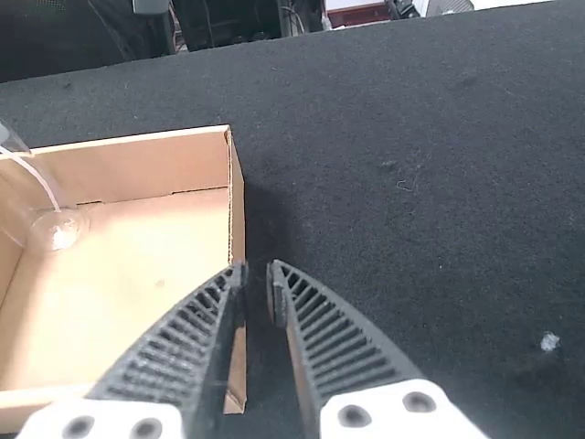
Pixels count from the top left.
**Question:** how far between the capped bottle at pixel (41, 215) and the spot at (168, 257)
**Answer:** 4.0 in

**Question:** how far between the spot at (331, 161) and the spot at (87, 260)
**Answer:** 6.9 in

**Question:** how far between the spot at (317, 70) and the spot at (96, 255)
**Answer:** 9.0 in

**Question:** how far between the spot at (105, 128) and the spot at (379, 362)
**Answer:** 12.6 in

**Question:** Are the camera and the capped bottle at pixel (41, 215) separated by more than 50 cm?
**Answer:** No

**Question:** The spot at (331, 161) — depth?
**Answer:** 11.5 in

